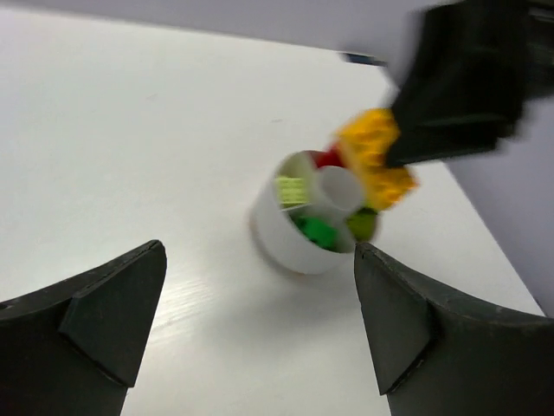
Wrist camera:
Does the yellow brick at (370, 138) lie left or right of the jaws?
Right
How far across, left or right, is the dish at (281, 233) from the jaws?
Right 1.7 centimeters
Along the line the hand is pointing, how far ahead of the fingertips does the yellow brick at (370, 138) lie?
10.0 centimeters
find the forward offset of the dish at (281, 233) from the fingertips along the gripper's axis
15.4 centimeters
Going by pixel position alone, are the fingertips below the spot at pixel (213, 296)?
No
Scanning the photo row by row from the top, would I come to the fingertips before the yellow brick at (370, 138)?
No
